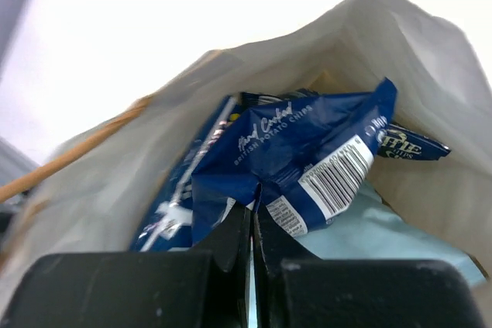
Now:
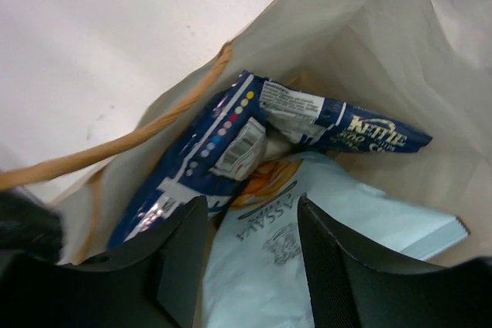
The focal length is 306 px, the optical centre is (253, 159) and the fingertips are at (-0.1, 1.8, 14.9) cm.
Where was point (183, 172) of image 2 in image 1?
[180, 195]
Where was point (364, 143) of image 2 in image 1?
[381, 150]
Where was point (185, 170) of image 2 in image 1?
[182, 193]
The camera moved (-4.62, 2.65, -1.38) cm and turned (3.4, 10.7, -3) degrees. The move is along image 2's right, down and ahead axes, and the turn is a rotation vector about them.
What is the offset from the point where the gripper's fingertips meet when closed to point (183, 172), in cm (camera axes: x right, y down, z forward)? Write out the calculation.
Same point in image 1: (180, 195)
Lens distortion: small
Without the rotation = (180, 195) rotated by (-3.4, -10.7, 3) degrees = (113, 211)
Parallax in x = 113 - 183 = -70 px
Pixels from centre = 113 - 253 = -140 px
Depth = (focal length × move right - pixels from centre × move ahead) / parallax = (306 × (-4.62) - (-140) × (-1.38)) / (-70) = (-1413.72 - 193.2) / (-70) = -1606.92 / (-70) = 23.0 cm
Right of the camera = (x - centre x) × depth / focal length = (183 - 253) × 23.0 / 306 = -5.3 cm
Down from the camera = (y - centre y) × depth / focal length = (172 - 159) × 23.0 / 306 = 1.0 cm
From the fingertips = (right, down, depth) - fingertips = (-5.3, 1.0, 23.0) - (-0.1, 1.8, 14.9) = (-5.2, -0.8, 8.1) cm
Between the fingers? no
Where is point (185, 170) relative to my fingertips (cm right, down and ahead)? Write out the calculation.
Same point in image 1: (182, 193)
Lens distortion: small
Without the rotation = (182, 193) rotated by (-3.4, -10.7, 3) degrees = (115, 209)
Parallax in x = 115 - 185 = -70 px
Pixels from centre = 115 - 253 = -138 px
Depth = (focal length × move right - pixels from centre × move ahead) / parallax = (306 × (-4.62) - (-138) × (-1.38)) / (-70) = (-1413.72 - 190.44) / (-70) = -1604.16 / (-70) = 22.9 cm
Right of the camera = (x - centre x) × depth / focal length = (185 - 253) × 22.9 / 306 = -5.1 cm
Down from the camera = (y - centre y) × depth / focal length = (170 - 159) × 22.9 / 306 = 0.8 cm
From the fingertips = (right, down, depth) - fingertips = (-5.1, 0.8, 22.9) - (-0.1, 1.8, 14.9) = (-5.0, -1.0, 8.0) cm
Between the fingers? no
